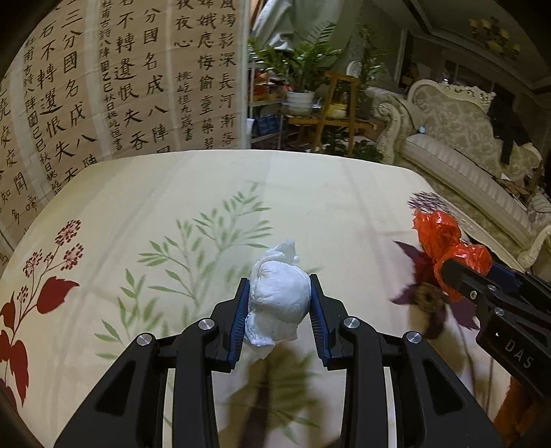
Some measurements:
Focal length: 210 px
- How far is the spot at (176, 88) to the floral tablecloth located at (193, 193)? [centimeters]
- ~66.5 cm
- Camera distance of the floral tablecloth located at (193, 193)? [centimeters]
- It's roughly 26.0 cm from the lens.
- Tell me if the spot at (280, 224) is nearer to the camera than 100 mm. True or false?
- False.
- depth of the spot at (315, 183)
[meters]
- Somewhere near 0.293 m.
